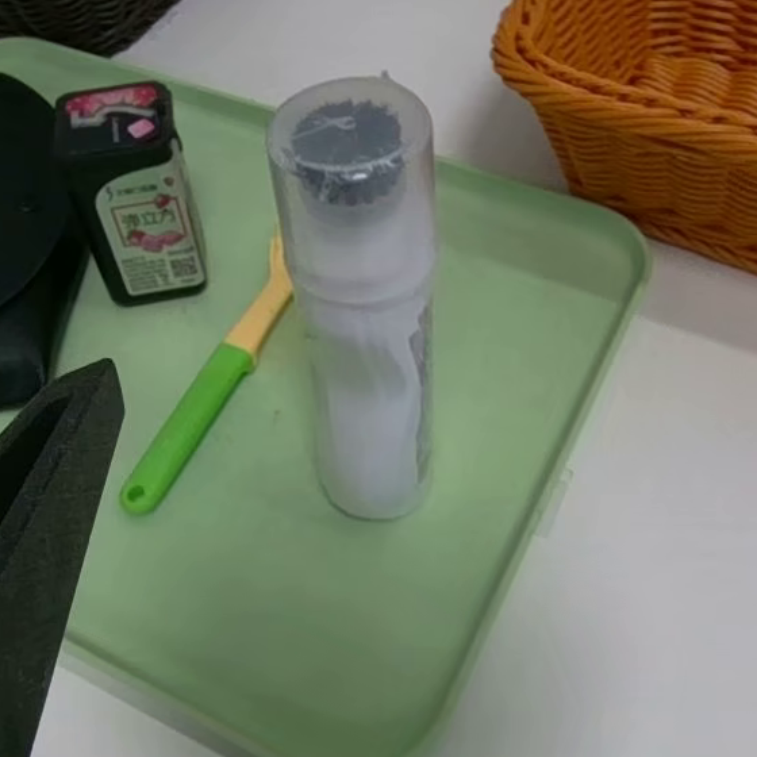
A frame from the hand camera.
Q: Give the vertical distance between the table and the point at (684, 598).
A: It's 0mm up.
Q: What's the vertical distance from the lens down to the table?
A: The camera is at 277mm.
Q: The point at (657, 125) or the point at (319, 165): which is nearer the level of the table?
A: It's the point at (657, 125).
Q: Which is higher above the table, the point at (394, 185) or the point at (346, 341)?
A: It's the point at (394, 185).
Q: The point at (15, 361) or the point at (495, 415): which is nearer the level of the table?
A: The point at (495, 415) is lower.
